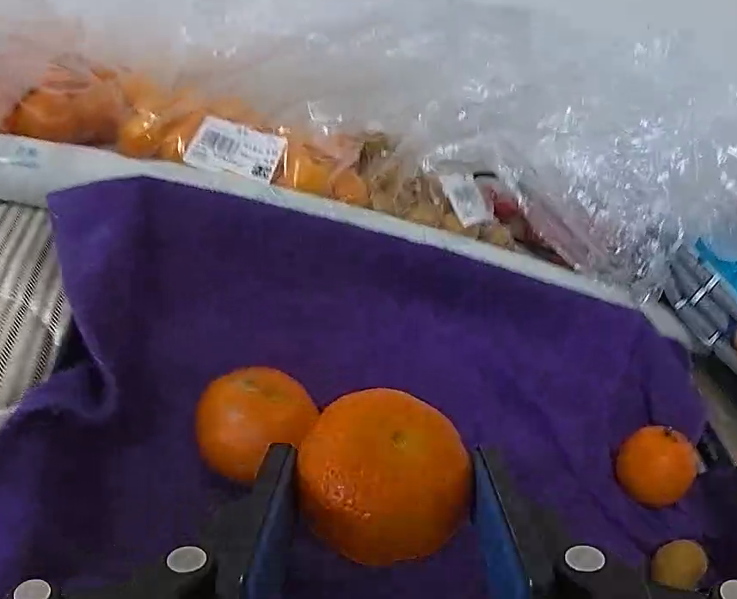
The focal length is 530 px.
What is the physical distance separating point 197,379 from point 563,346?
21.3cm

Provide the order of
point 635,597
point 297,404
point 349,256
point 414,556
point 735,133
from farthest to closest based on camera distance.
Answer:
1. point 735,133
2. point 349,256
3. point 297,404
4. point 414,556
5. point 635,597

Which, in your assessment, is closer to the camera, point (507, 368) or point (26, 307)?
point (26, 307)

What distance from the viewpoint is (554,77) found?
1.180 ft

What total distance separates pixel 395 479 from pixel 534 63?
0.360 metres

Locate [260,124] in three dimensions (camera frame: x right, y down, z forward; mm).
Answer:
(-69, -112, 319)

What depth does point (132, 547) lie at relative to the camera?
0.131 m

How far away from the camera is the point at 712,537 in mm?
218

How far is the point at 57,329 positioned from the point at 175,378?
58 mm

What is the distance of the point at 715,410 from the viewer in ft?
1.167

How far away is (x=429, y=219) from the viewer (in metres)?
0.334

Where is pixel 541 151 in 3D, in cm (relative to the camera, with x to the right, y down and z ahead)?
(12.8, -11.1, 36.9)

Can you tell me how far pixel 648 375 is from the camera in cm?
30.2

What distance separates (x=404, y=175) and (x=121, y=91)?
0.199m

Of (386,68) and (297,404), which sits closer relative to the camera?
(297,404)

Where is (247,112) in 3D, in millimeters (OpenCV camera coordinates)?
(-79, -122, 324)

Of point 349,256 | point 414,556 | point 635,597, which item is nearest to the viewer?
point 635,597

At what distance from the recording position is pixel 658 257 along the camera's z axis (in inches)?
13.63

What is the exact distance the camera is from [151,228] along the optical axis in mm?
219

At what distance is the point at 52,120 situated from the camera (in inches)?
10.16

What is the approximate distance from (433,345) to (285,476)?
16.9cm

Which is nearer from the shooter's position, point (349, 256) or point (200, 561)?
point (200, 561)

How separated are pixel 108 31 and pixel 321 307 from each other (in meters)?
0.261
